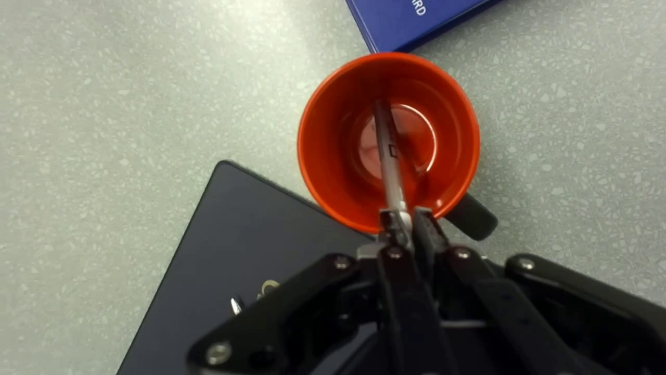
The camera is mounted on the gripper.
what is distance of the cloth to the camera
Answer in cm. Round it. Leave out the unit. Cloth not found.
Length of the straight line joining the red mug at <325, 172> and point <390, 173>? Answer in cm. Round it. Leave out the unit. 4
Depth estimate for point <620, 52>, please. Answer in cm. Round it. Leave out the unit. 23
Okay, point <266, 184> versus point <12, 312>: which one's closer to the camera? point <266, 184>
